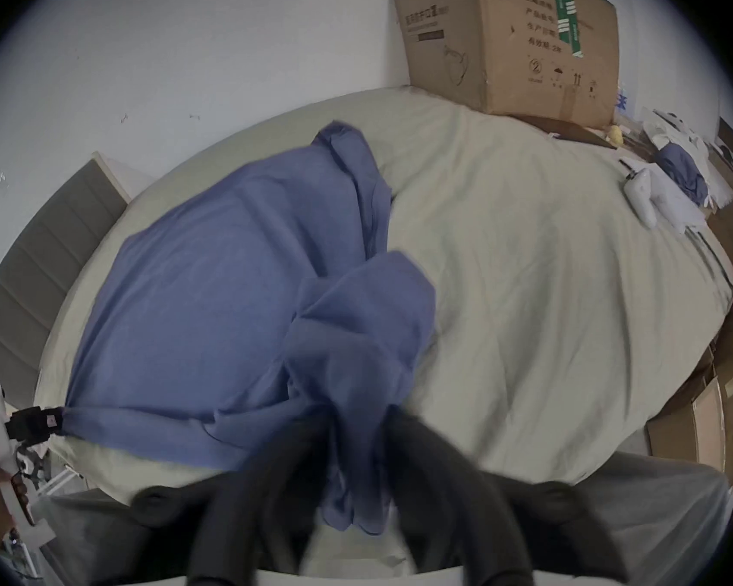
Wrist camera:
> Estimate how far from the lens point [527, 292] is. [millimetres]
Roughly 161 mm.
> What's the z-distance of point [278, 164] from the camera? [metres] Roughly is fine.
0.28 m or so.
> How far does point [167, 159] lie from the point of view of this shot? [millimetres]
About 809 mm.
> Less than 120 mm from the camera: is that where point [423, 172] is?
No
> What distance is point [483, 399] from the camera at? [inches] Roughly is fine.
About 5 in from the camera.
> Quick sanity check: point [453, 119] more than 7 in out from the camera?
Yes
